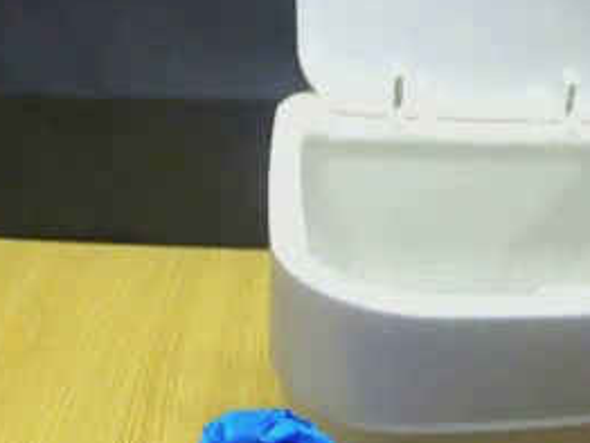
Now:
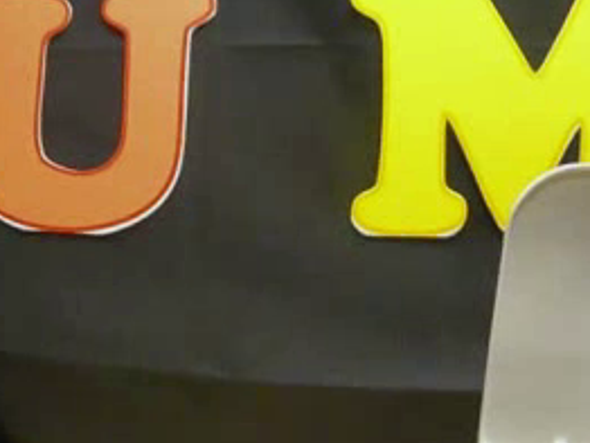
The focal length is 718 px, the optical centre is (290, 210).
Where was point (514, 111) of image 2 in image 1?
out of view
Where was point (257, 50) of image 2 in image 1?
out of view
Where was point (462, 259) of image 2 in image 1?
out of view
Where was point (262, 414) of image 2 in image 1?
[130, 147]
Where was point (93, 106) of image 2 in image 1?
out of view
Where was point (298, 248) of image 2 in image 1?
out of view
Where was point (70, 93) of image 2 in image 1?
out of view
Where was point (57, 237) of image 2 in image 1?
out of view
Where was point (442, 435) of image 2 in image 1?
hidden
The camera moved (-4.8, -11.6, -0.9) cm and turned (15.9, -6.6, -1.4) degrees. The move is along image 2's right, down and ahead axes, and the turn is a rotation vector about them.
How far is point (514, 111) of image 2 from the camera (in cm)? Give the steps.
Same point in image 1: out of view, so can't triangulate
Depth: about 64.6 cm
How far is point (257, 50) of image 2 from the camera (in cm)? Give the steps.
Same point in image 1: out of view, so can't triangulate
Depth: about 67.3 cm
